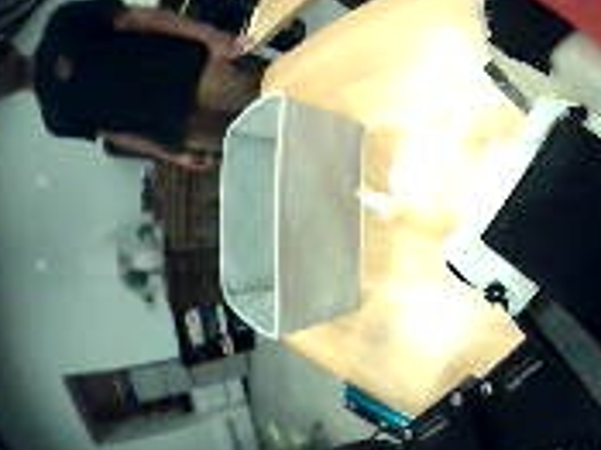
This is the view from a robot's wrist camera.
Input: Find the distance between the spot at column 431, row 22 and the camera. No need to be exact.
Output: Roughly 1 foot
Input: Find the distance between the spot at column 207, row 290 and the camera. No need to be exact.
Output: Roughly 8 feet
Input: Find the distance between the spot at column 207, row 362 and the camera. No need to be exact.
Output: Roughly 9 feet
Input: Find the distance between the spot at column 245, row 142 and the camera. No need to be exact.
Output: Roughly 2 feet
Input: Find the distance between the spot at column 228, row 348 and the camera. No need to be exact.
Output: Roughly 9 feet
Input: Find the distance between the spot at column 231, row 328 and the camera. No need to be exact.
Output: Roughly 9 feet
